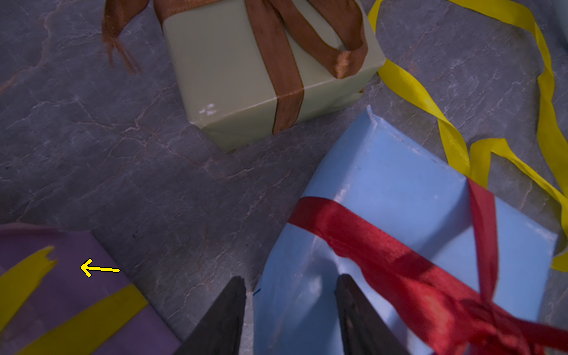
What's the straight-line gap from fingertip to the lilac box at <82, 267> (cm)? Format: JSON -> {"answer_cm": 13.1}
